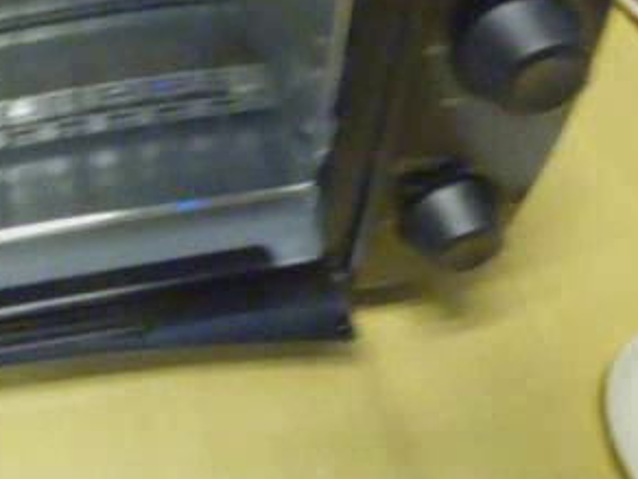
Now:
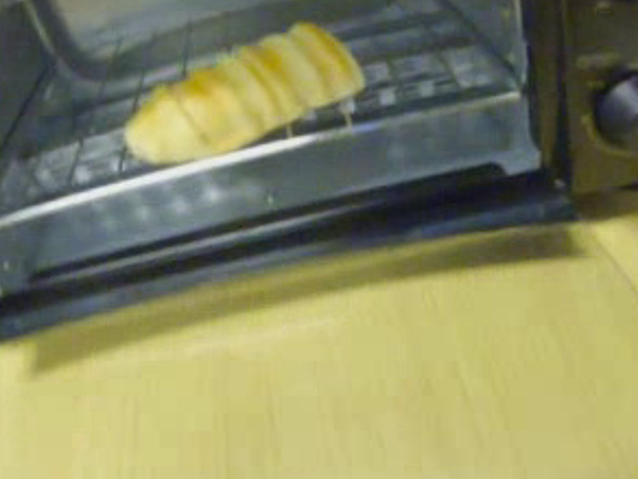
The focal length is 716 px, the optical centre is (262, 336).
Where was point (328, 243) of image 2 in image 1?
[55, 333]
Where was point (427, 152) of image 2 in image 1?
[178, 220]
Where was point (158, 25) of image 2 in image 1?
out of view
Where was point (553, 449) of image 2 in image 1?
out of view
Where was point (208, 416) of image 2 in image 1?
out of view
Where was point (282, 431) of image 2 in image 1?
out of view
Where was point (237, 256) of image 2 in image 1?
out of view
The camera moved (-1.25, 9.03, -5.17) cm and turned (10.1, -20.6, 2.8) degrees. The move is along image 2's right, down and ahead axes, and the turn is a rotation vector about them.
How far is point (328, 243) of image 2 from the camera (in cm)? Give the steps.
In image 1: (55, 333)
Lens distortion: too large to triangulate
Depth: about 29.6 cm
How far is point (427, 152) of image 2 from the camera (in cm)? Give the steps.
In image 1: (178, 220)
Lens distortion: too large to triangulate
Depth: about 30.3 cm
